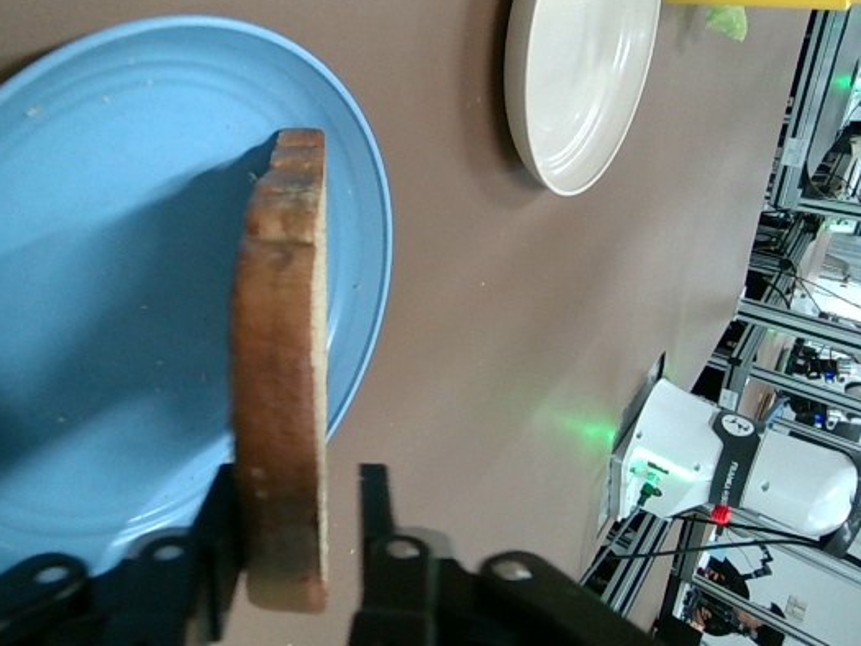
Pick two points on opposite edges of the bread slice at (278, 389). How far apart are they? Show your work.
Real size ≈ 13.4 cm
Opposite edges: (278, 135), (278, 610)
Size in the image = 610 - 135 = 475 px
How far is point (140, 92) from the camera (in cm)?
19.4
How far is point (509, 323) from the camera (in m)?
0.48
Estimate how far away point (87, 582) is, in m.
0.11
